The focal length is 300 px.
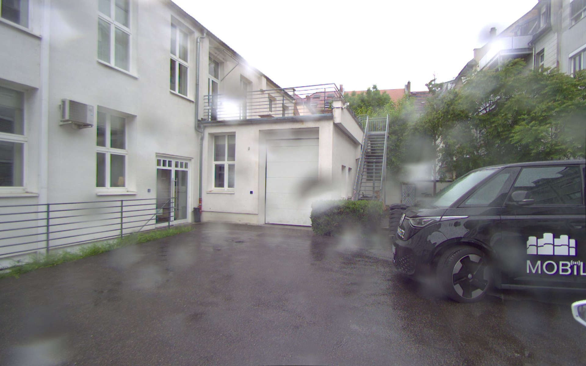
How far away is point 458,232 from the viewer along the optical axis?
4.03 meters

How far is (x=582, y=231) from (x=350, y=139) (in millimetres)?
11682

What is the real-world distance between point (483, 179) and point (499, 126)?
12413 millimetres

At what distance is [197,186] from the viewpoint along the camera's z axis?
41.8 ft

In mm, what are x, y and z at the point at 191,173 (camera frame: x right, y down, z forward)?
(-4312, -462, 12463)

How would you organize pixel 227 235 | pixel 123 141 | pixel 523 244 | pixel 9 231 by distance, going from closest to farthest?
pixel 523 244
pixel 9 231
pixel 123 141
pixel 227 235

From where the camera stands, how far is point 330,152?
1093 centimetres

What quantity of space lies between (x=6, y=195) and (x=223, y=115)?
9.38 meters

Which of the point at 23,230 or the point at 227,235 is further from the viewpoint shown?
the point at 227,235

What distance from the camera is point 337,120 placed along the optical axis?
10.8 meters

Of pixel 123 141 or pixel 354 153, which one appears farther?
pixel 354 153

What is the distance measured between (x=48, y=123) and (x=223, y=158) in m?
6.17

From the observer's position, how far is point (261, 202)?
40.4ft

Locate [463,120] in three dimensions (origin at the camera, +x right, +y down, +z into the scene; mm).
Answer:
(9050, -3354, 16134)

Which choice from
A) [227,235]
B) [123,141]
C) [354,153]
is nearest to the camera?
[123,141]

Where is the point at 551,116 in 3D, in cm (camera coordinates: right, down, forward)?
(1058, -275, 1241)

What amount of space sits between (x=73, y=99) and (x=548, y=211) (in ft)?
32.3

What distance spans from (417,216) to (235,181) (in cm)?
875

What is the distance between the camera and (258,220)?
12.1 m

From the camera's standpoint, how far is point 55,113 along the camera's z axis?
24.4 feet

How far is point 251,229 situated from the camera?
11936mm

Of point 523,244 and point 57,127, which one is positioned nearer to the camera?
point 523,244

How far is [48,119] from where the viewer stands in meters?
7.33
